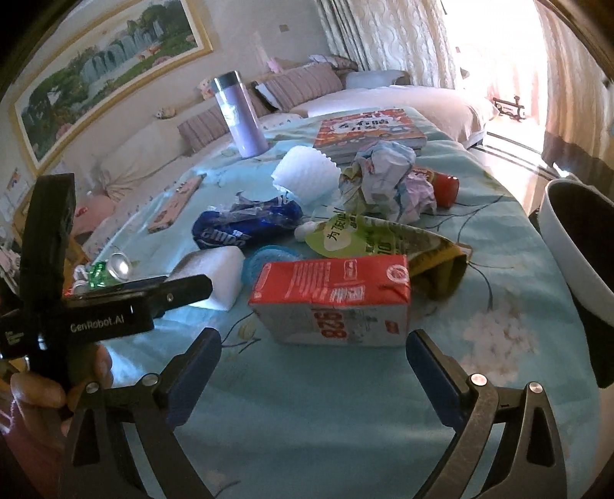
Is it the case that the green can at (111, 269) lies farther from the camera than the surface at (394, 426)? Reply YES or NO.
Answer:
YES
